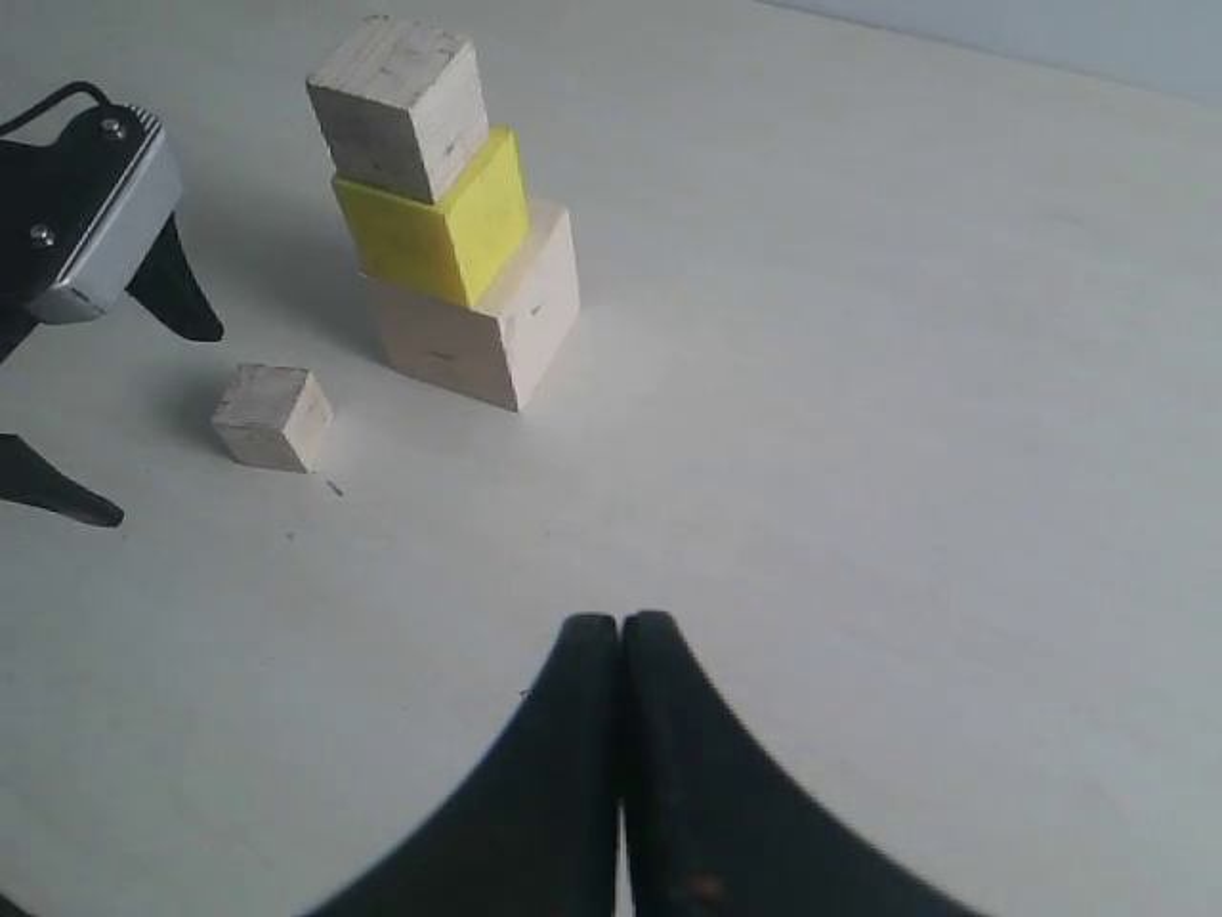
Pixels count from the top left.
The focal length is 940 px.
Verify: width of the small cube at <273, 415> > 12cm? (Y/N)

N

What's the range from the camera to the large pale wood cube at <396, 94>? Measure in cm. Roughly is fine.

about 37cm

